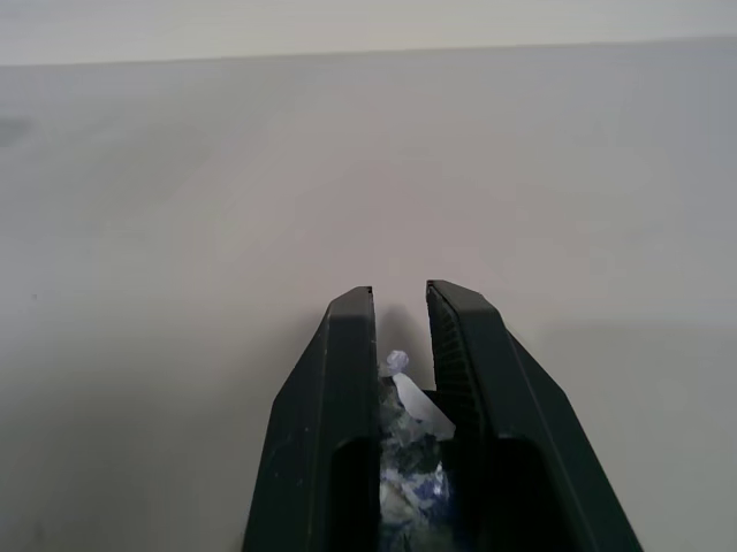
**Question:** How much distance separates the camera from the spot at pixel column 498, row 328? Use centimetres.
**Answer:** 7.2 cm

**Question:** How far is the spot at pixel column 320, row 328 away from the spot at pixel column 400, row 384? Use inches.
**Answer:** 0.7 in

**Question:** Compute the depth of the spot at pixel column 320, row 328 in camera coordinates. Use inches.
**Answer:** 2.9 in

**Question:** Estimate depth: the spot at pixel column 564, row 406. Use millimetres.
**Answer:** 62 mm

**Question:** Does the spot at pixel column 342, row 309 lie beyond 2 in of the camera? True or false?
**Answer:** True

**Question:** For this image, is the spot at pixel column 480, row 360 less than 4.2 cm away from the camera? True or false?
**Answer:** False

